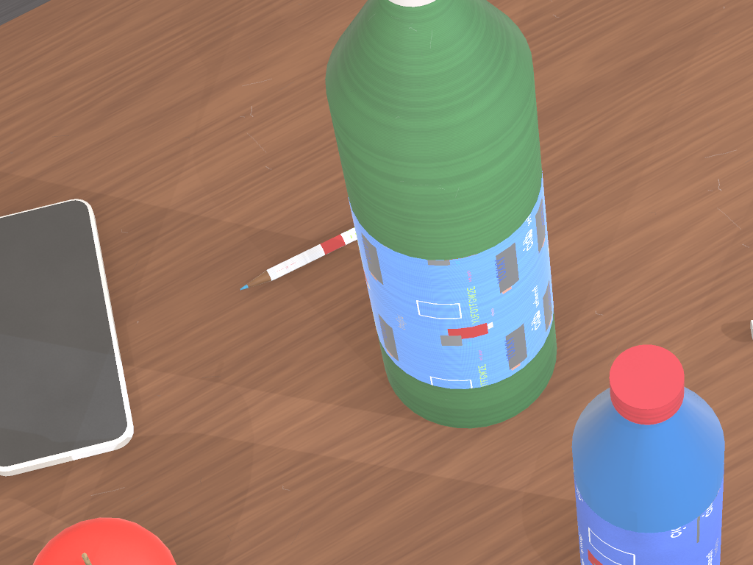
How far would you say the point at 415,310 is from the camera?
3.408ft

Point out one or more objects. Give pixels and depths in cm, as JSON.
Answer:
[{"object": "bottle", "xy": [648, 468], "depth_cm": 93.2}]

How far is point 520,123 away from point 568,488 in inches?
9.11

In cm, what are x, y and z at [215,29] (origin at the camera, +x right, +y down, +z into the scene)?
(-9.1, -14.3, 128.0)

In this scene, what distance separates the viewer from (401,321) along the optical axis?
1.056m

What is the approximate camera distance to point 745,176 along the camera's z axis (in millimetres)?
1188

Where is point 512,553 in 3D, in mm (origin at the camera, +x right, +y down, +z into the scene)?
(65, 130, 1087)

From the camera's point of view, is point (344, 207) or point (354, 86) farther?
point (344, 207)

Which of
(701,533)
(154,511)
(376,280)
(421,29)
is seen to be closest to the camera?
(421,29)

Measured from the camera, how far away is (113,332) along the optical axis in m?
1.171

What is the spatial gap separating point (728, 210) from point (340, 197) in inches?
8.07

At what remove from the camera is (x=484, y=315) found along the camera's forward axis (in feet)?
3.411

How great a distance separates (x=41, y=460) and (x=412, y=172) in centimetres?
29.9

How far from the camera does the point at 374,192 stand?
3.175 ft

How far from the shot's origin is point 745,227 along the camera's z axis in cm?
117.1

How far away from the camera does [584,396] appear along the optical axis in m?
1.129

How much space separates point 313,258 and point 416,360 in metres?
0.127

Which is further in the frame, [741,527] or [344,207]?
[344,207]
